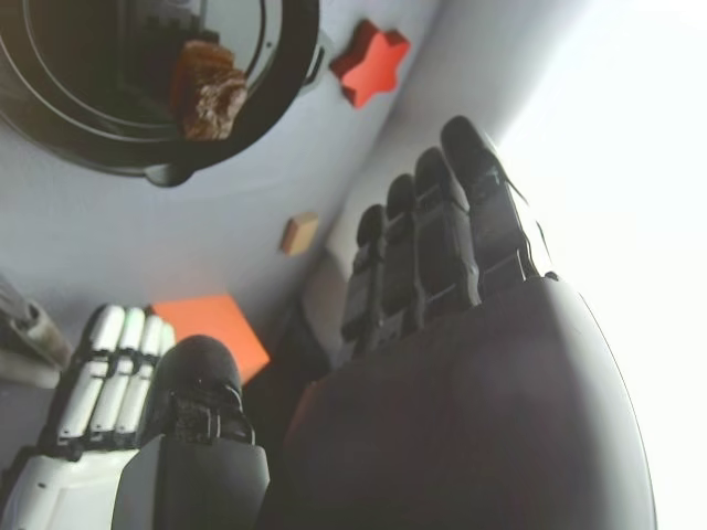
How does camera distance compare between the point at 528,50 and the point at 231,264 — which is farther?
the point at 231,264

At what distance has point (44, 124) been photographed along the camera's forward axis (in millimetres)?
152

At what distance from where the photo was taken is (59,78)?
15.0cm

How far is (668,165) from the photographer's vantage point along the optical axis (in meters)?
0.239

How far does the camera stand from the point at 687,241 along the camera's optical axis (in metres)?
0.256

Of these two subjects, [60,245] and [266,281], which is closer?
[60,245]

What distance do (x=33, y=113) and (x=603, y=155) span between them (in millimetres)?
328

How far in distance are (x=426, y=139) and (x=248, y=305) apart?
1.012 feet

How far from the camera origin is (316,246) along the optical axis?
45.3 centimetres

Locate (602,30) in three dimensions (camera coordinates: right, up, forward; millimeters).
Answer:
(141, 151, 217)

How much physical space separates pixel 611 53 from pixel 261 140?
235 mm

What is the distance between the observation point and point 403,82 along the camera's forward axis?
0.295 meters

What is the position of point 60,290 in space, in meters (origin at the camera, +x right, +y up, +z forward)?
(-0.226, -0.011, 0.254)

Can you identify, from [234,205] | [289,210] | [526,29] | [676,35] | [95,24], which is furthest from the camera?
[289,210]

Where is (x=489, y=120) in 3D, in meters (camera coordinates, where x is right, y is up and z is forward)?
(0.091, 0.121, 0.282)

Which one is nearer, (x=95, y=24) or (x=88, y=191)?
(x=95, y=24)

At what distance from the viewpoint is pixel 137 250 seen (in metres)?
0.270

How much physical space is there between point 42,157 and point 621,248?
380 millimetres

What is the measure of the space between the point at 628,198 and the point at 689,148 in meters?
0.047

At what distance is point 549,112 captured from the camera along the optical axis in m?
0.258

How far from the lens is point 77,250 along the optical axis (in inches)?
9.28

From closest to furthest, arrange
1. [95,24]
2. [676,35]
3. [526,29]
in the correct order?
[95,24]
[676,35]
[526,29]

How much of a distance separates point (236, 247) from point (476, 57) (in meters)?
0.261
